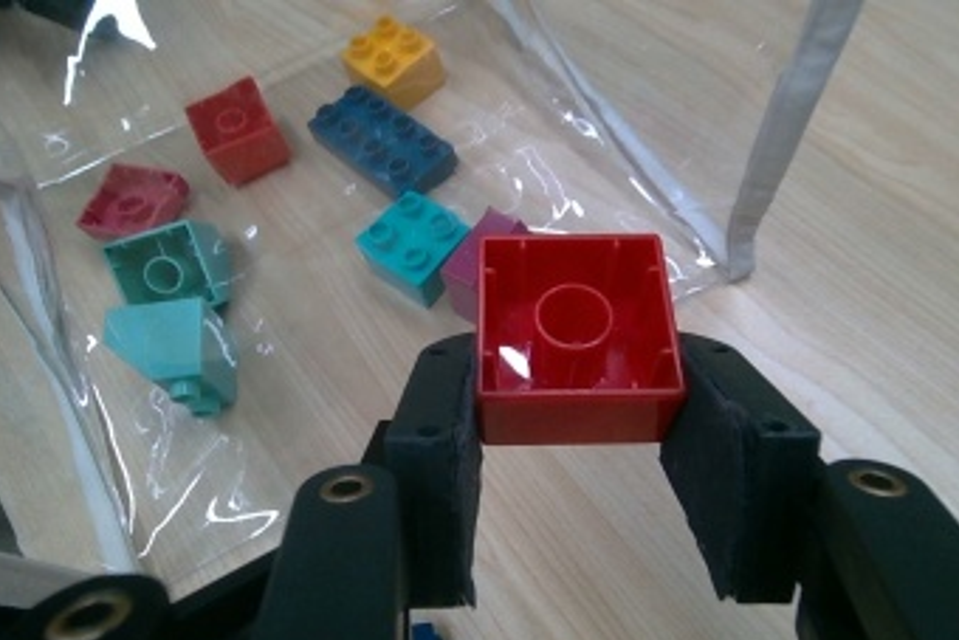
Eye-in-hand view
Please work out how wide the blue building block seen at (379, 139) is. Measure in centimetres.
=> Probably around 3.1 cm.
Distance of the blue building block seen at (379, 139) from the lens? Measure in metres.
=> About 0.254 m from the camera.
